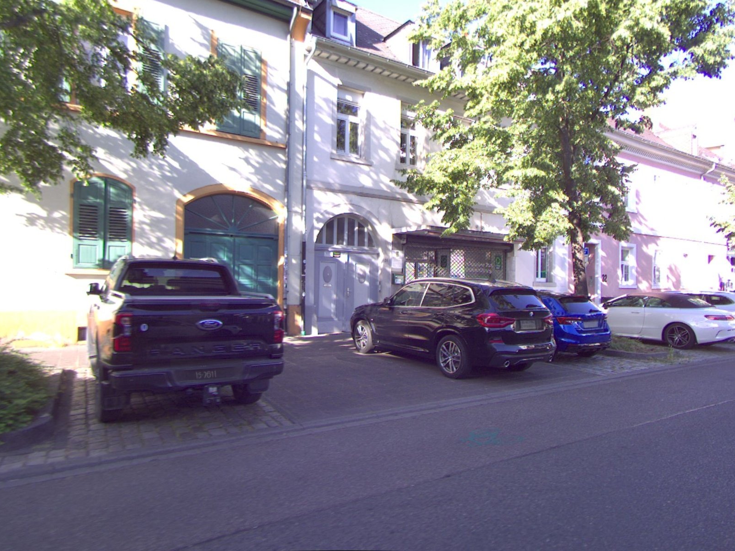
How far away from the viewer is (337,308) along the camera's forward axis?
1398 cm

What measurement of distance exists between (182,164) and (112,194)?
5.90ft

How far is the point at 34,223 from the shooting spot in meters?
9.52

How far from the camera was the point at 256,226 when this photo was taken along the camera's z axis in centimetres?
1510

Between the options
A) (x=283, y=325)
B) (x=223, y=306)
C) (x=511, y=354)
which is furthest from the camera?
(x=511, y=354)

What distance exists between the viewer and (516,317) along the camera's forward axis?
7.49m

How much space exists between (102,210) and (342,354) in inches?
254

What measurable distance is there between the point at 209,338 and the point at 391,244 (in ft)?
34.8

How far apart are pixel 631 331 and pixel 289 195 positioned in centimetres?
1044

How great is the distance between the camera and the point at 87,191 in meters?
10.1

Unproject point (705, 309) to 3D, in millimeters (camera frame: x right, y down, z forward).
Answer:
(8619, 833, 11972)

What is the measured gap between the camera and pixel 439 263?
17053 mm

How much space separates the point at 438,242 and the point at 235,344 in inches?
471

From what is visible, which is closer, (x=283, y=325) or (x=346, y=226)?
(x=283, y=325)

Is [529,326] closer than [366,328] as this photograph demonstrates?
Yes

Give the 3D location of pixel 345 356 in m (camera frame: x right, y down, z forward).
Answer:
(-0.45, 1.56, 9.10)

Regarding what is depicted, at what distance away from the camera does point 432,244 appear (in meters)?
16.4

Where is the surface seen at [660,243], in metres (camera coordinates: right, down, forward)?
(15.33, -1.63, 24.44)

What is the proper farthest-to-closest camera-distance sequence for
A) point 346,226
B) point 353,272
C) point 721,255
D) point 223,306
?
point 721,255 > point 346,226 > point 353,272 > point 223,306

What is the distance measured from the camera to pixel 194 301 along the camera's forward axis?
442 centimetres

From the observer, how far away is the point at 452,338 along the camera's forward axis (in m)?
7.73

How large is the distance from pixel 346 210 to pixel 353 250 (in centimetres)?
122

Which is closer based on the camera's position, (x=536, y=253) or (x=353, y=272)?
(x=353, y=272)
